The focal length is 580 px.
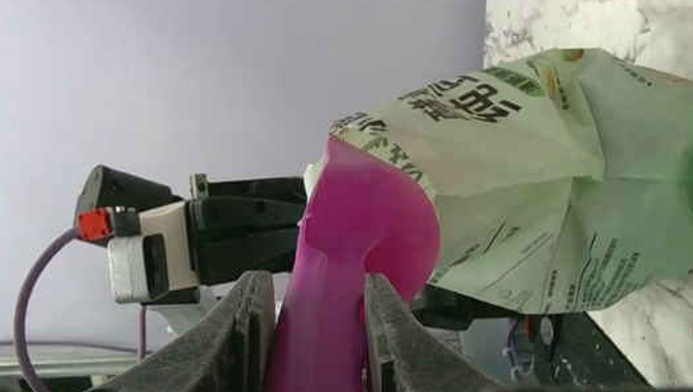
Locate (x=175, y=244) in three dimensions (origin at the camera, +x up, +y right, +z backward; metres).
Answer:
(-0.034, -0.118, -0.395)

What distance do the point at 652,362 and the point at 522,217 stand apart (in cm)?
23.0

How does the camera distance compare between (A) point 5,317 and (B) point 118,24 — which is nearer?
(B) point 118,24

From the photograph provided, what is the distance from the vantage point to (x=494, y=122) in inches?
10.49

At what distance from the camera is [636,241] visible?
11.79 inches

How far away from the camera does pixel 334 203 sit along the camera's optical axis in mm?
186

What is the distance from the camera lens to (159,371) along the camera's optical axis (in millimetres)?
82

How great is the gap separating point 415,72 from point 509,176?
645 millimetres

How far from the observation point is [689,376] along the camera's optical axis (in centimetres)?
36.8

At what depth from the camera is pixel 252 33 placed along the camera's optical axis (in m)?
0.837

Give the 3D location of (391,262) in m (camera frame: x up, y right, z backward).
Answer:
(-0.022, 0.014, -0.186)

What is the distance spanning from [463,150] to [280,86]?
0.646 m

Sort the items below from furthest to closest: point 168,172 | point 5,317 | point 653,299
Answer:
1. point 5,317
2. point 168,172
3. point 653,299

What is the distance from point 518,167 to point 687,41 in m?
0.198

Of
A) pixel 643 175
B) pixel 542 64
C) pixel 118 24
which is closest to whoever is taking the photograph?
pixel 643 175

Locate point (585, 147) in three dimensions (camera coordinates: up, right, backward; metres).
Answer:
(0.023, 0.112, -0.272)

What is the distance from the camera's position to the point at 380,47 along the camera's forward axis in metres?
0.850

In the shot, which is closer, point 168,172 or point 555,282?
point 555,282

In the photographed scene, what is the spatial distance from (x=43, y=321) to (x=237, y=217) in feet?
2.430

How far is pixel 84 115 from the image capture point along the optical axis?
0.862 metres

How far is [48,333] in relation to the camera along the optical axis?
96.6cm

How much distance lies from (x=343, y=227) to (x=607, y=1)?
386mm

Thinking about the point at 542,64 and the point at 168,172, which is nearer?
the point at 542,64
